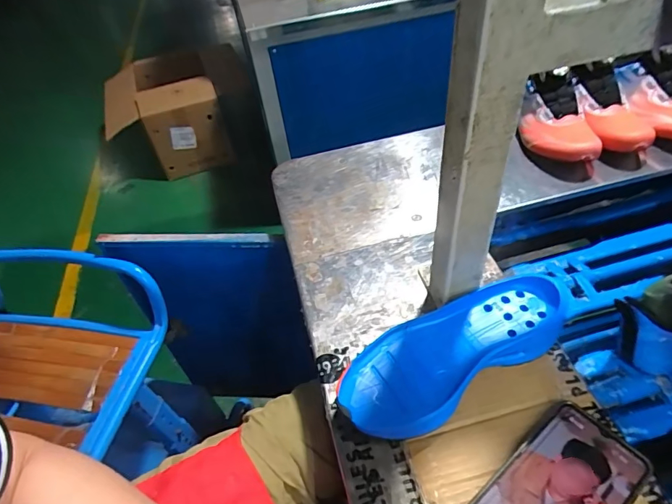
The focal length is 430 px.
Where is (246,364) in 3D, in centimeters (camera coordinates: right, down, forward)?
(-21.4, 27.0, 103.3)

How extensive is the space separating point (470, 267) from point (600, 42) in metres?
0.216

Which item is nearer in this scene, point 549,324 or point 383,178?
point 549,324

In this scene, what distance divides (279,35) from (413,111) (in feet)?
2.250

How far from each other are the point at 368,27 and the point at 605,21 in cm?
115.0

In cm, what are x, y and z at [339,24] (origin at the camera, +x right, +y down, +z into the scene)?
(1.2, -66.7, 126.6)

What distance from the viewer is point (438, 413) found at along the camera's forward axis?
36.7 cm

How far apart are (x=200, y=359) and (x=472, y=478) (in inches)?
30.87

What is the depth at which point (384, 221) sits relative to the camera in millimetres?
594

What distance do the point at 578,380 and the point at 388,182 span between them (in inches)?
14.45

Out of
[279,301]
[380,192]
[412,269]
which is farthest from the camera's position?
[279,301]

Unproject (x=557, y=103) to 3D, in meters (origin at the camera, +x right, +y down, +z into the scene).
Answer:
(0.322, -0.216, 0.628)

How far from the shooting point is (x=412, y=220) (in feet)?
1.936

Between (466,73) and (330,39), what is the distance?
1141 millimetres

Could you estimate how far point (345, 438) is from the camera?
1.293 ft

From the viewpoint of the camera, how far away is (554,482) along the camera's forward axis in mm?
334

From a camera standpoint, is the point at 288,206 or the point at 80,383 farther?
the point at 80,383

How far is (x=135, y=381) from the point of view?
0.715 metres

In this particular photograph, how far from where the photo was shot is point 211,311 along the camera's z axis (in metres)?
0.891

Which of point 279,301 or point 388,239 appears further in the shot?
point 279,301

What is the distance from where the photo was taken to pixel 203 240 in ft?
2.311

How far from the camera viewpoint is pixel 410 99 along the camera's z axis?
1.679 metres

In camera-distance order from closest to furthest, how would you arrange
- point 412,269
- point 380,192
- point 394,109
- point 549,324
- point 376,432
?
point 376,432 → point 549,324 → point 412,269 → point 380,192 → point 394,109
